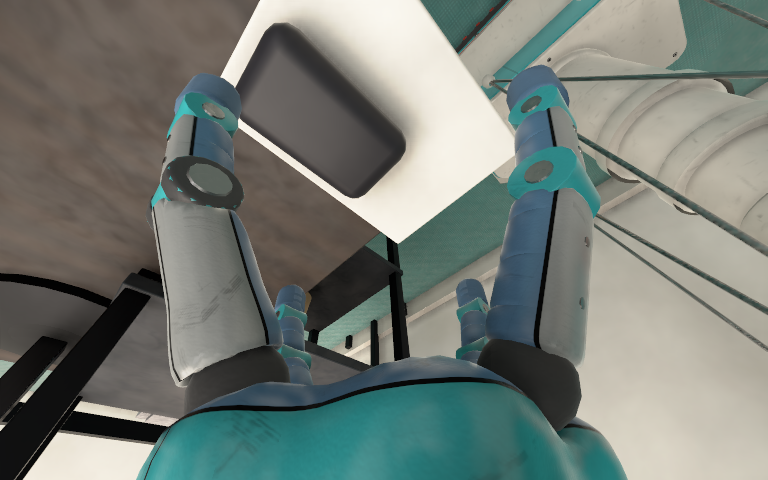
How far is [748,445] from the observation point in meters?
0.590

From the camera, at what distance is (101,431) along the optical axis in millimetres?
682

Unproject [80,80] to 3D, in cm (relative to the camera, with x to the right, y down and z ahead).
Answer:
(-18.7, -9.8, 16.7)

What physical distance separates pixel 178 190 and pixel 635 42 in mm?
902

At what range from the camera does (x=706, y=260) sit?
788 mm

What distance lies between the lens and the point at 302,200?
0.752 ft

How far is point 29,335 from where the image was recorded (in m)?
0.310

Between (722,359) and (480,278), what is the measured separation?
74.4 cm

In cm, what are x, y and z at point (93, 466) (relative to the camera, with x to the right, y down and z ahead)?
(-232.9, 181.6, 217.5)

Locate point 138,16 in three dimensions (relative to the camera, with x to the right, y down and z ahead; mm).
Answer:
(-135, -122, 149)

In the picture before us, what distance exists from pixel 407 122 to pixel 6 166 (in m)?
0.297

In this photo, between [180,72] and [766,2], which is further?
[766,2]

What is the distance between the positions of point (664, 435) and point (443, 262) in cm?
88.2

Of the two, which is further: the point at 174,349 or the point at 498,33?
the point at 498,33

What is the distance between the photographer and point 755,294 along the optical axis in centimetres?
69.1

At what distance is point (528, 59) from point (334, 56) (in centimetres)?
67.1

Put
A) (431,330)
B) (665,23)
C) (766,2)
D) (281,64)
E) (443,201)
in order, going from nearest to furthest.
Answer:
(281,64) → (443,201) → (665,23) → (766,2) → (431,330)

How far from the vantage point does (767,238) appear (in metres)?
0.286

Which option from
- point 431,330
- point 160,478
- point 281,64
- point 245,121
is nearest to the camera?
point 160,478

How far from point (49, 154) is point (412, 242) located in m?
1.142

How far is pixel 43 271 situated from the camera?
0.273 metres

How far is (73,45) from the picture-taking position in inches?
6.14

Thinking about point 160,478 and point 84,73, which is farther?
point 84,73
